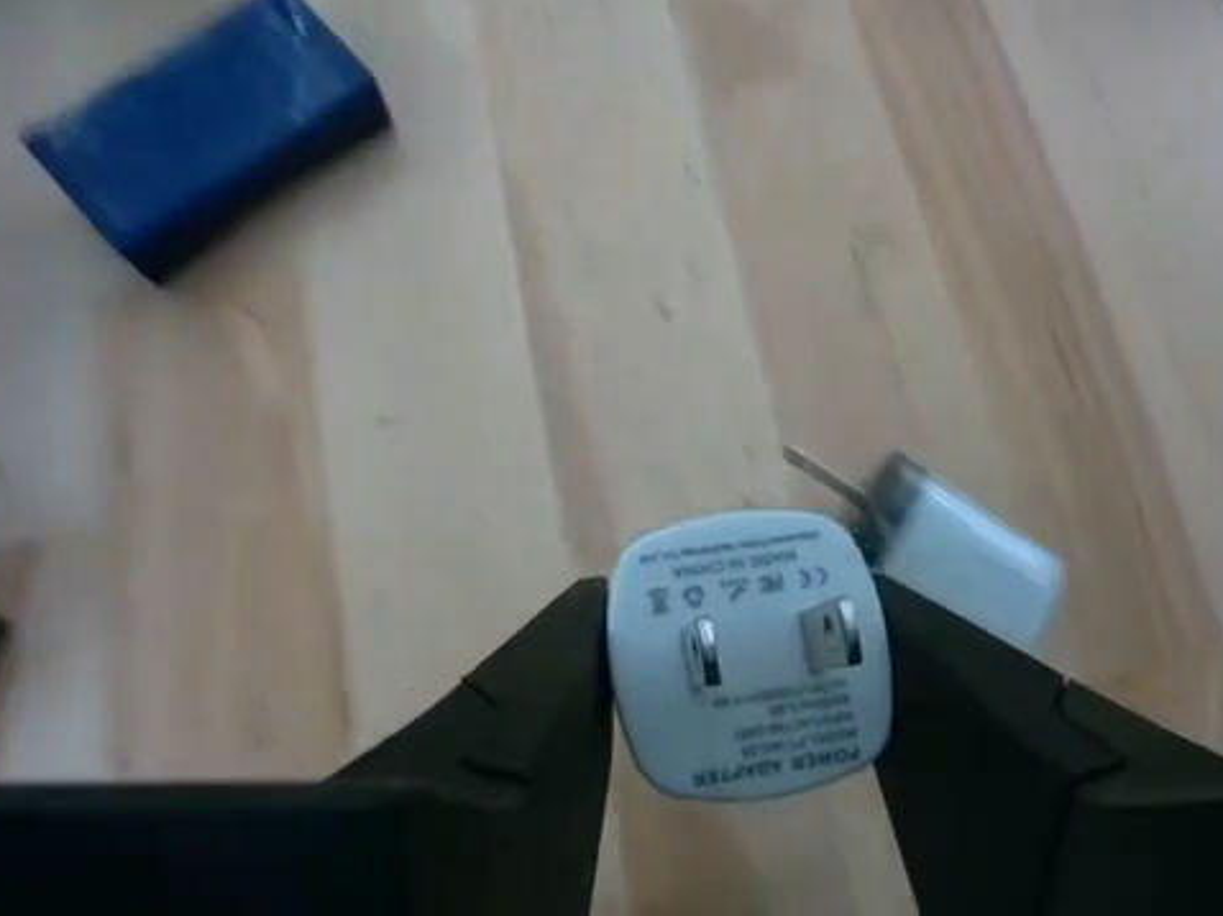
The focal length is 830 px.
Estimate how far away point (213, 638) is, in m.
0.15
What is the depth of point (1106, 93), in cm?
19.1
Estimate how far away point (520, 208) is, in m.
0.18
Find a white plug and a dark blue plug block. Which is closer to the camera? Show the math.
White plug: pixel (748, 630), depth: about 8.7 cm
Dark blue plug block: pixel (254, 101), depth: about 16.2 cm
Depths: 8.7 < 16.2
Answer: white plug
